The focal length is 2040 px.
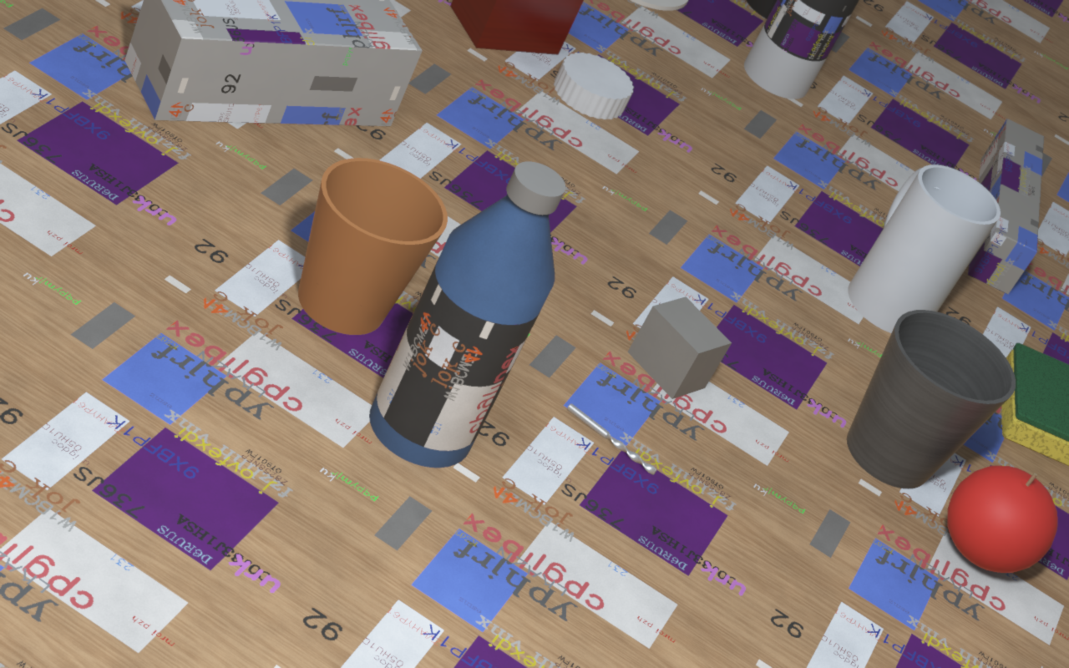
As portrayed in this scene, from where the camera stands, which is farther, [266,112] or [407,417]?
[266,112]

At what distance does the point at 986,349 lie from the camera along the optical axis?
53.96 inches

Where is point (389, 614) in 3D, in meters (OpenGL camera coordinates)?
(-0.079, -0.153, -1.110)

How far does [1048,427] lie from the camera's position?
145.3cm

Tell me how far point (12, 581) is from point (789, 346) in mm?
625

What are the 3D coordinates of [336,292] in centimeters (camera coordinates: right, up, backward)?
(-12.1, 2.5, -124.9)

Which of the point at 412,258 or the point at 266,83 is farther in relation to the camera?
the point at 266,83

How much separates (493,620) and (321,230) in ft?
0.87

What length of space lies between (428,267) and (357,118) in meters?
0.15

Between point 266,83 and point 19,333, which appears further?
point 266,83

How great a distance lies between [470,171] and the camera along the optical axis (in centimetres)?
146.3

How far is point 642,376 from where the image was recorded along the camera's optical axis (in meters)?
1.36

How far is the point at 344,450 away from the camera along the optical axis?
1194 millimetres

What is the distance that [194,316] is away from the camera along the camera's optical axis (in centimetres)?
123.2

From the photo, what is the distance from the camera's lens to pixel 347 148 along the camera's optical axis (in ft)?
4.68

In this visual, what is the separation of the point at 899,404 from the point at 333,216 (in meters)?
0.39

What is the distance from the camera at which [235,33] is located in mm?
1351
